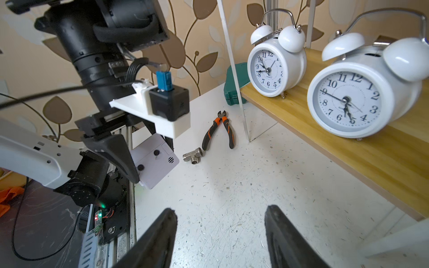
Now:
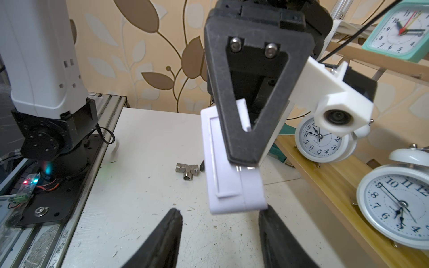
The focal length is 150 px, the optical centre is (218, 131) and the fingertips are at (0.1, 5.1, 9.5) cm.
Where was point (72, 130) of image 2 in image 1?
[85, 178]
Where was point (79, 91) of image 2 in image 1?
[68, 154]
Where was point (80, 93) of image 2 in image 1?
[70, 154]
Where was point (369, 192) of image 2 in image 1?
[321, 102]
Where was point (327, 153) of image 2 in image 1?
[281, 82]
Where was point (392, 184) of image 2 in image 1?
[332, 85]
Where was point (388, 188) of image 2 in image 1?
[331, 91]
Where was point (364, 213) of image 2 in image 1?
[320, 125]
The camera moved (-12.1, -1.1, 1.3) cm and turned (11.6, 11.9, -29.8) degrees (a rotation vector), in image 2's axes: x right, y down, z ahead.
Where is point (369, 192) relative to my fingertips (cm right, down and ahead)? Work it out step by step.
In image 1: (321, 102)
Lens distortion: small
With the camera's turn undone = (321, 102) rotated by (-11.6, -11.9, 29.8) degrees = (276, 175)
Parallax in x = 276 − 369 = -93 px
Pixels from centre = 276 − 218 = 58 px
Depth = (focal length × move right − pixels from centre × move ahead) / parallax = (150 × (-12.1) − 58 × 1.3) / (-93) = (-1815 − 75.4) / (-93) = -1890.4 / (-93) = 20.3 cm
Right of the camera ≈ 20.5 cm
Down from the camera ≈ 7.9 cm
Offset = (right, down, depth) − fingertips = (20.5, 7.9, 20.3) − (0.1, 5.1, 9.5) = (20.4, 2.8, 10.8) cm
Is that point where the fingertips would close? no
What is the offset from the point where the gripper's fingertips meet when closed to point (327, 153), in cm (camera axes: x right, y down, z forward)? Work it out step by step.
In image 1: (281, 82)
Lens distortion: small
With the camera's turn undone = (281, 82) rotated by (-11.6, -11.9, 29.8) degrees = (254, 141)
Parallax in x = 254 − 327 = -73 px
Pixels from centre = 254 − 218 = 36 px
Depth = (focal length × move right − pixels from centre × move ahead) / parallax = (150 × (-12.1) − 36 × 1.3) / (-73) = (-1815 − 46.8) / (-73) = -1861.8 / (-73) = 25.5 cm
Right of the camera ≈ 18.5 cm
Down from the camera ≈ 3.6 cm
Offset = (right, down, depth) − fingertips = (18.5, 3.6, 25.5) − (0.1, 5.1, 9.5) = (18.4, -1.5, 16.0) cm
Is that point where the fingertips would close? no
